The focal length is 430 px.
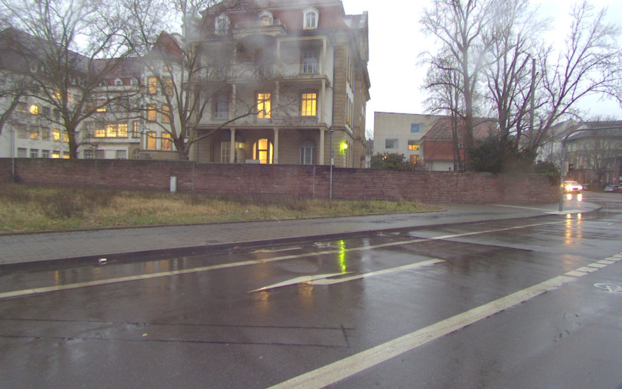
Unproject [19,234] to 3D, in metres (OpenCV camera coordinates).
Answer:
(-6.51, 0.88, 9.15)

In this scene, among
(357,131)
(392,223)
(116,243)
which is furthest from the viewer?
(357,131)

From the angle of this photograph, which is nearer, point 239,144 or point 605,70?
point 605,70

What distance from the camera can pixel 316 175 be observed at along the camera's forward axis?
101 ft

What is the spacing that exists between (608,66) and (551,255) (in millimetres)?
28682

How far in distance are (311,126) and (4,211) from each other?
1335 inches

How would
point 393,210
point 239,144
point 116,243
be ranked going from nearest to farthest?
point 116,243
point 393,210
point 239,144

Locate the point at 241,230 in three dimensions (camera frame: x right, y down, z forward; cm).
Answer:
(-194, 97, 1190)

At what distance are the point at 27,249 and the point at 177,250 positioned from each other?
283 cm

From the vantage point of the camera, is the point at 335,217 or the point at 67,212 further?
the point at 335,217

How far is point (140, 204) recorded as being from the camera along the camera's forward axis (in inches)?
603

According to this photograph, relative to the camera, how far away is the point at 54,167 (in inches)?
1400

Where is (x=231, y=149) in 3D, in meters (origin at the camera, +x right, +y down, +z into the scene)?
(-7.80, -4.28, 42.00)

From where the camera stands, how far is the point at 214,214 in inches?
575

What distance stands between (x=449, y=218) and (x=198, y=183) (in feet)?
64.6

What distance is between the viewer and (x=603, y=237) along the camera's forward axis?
14.4 meters

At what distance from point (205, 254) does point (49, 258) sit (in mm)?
2912

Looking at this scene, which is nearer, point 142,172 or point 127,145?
point 142,172

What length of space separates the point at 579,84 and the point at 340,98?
1915 cm

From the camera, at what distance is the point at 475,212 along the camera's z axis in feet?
73.3

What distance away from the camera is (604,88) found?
3403cm

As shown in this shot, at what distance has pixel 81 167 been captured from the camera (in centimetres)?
3464

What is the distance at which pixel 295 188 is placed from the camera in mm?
31014
